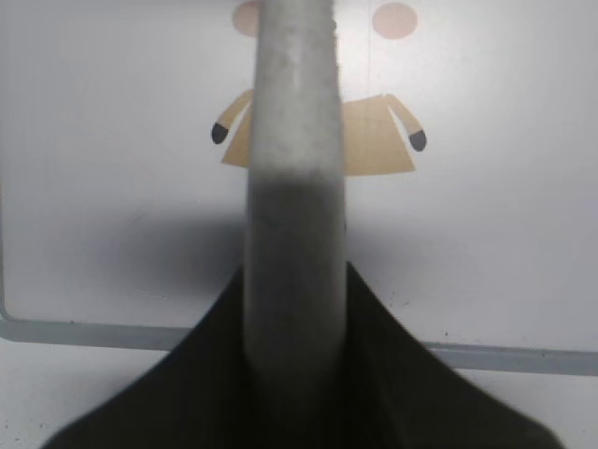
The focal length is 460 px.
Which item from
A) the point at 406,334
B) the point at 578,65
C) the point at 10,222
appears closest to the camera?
the point at 406,334

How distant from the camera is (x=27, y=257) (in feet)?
0.524

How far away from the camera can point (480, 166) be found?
14.1 cm

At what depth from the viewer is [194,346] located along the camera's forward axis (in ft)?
0.266

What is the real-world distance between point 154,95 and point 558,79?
123 millimetres

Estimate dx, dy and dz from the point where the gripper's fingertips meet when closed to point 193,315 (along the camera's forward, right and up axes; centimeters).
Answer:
(3.5, -3.5, -1.1)

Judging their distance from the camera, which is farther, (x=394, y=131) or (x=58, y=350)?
(x=58, y=350)

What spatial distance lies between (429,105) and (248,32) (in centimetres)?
6.0

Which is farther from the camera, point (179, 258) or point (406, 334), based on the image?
point (179, 258)

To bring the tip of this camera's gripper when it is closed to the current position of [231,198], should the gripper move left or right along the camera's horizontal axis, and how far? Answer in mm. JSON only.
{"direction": "left", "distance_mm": 22}

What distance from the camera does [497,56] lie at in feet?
0.449

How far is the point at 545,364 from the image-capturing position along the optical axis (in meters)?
0.147

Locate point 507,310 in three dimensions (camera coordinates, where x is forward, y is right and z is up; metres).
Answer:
(0.146, 0.065, -0.032)

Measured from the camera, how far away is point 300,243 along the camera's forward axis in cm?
7.8

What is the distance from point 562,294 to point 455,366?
4.0cm

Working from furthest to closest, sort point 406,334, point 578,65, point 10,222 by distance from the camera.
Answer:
point 10,222
point 578,65
point 406,334

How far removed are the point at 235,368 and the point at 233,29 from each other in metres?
0.106

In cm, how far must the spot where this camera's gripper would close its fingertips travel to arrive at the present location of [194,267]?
4.8

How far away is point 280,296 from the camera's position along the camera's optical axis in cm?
7.8

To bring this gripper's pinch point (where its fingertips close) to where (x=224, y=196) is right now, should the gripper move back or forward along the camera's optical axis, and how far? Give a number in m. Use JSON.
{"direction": "forward", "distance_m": 0.029}

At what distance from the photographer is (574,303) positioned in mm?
143

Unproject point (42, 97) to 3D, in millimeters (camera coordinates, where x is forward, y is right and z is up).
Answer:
(152, -85, 36)

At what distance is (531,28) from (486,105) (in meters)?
0.025

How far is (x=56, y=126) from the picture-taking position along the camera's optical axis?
15.3cm

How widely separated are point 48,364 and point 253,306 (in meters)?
0.129

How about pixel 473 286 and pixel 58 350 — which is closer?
pixel 473 286

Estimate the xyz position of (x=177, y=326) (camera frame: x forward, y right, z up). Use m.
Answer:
(0.157, -0.042, -0.041)
